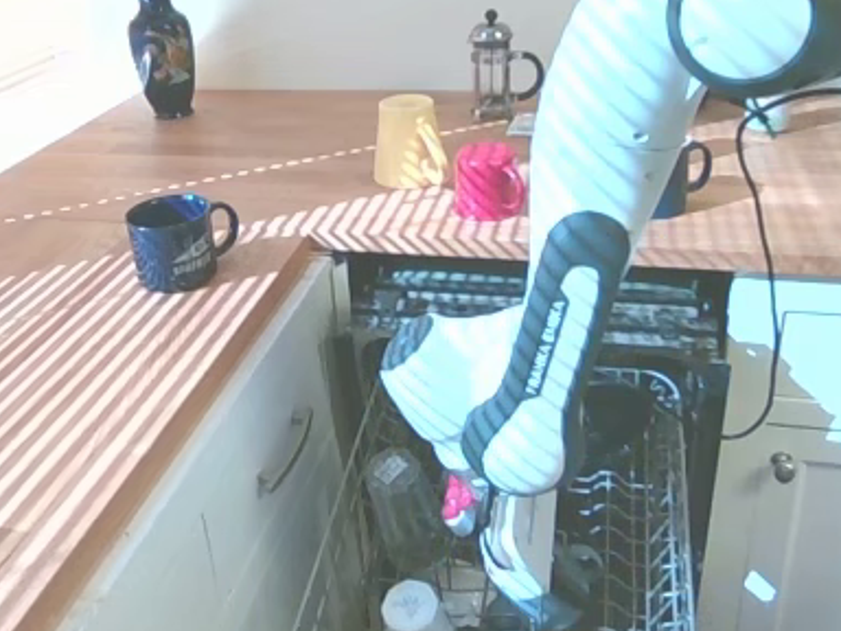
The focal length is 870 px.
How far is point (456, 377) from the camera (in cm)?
78.6
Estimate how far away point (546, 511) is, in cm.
86.1
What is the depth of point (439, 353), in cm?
77.9
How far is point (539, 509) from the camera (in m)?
0.85
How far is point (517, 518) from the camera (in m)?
0.81
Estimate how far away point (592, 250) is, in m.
0.62
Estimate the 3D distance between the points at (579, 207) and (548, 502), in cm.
38.7
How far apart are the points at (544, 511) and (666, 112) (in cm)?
44.5
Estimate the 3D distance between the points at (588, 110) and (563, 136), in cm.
2.7
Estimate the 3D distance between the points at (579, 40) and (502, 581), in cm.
49.7
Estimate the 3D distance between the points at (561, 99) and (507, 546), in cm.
41.3
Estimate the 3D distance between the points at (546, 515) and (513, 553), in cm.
8.7
